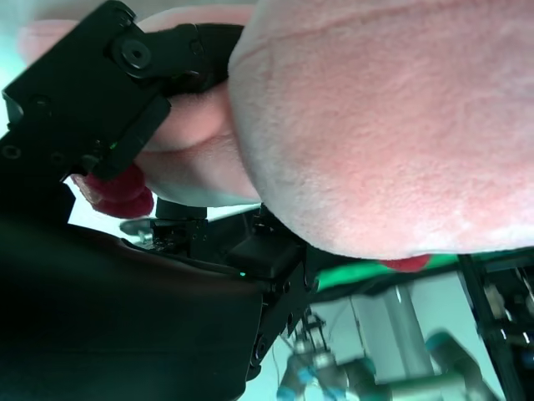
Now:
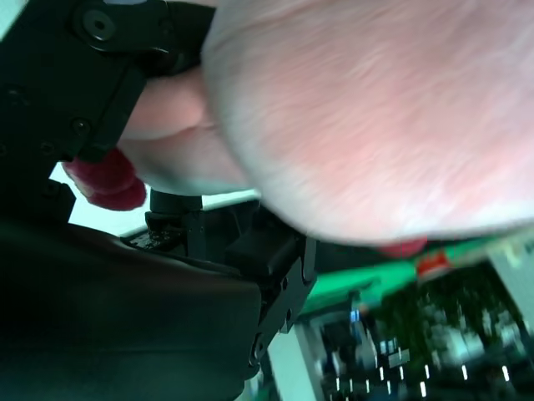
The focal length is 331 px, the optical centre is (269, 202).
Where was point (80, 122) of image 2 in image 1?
on the gripper
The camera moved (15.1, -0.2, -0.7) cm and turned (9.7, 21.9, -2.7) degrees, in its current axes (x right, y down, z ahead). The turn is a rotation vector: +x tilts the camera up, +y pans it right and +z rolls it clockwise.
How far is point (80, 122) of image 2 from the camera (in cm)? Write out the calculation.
In image 1: it moves with the camera, so can't triangulate
Depth ≈ 6.2 cm
